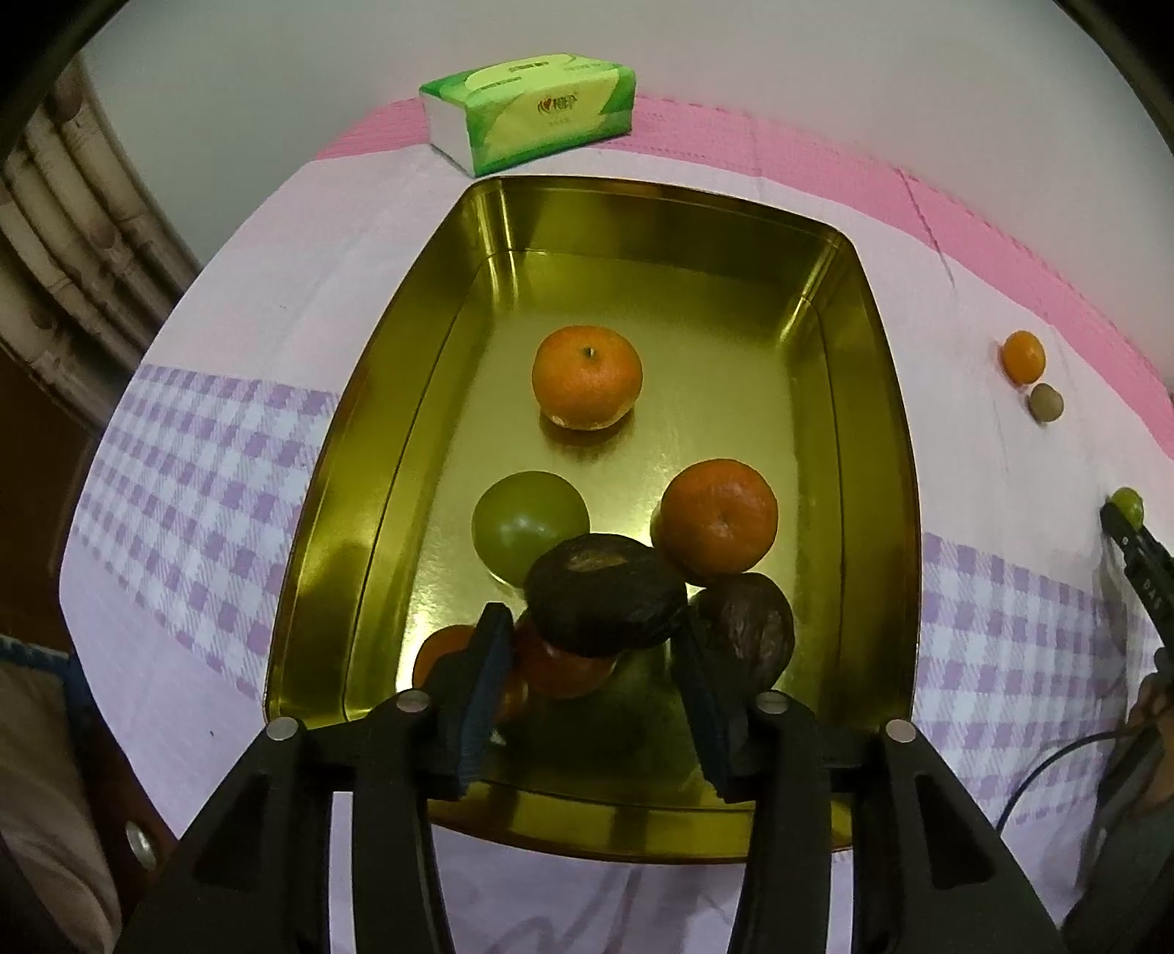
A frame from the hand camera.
**Need to know the nearer one: the gold tin tray or the green tissue pack.**
gold tin tray

**the dark wrinkled fruit @ (606, 595) how wide
Report lengths in centimeters. Digits only.**
4.0

**What's the depth to the dark wrinkled fruit @ (606, 595)? Report lengths in centimeters. Digits only.**
10.3

**How far away from the viewer does the green fruit @ (529, 522) sit? Report lengths in centimeters. Digits only.**
12.6

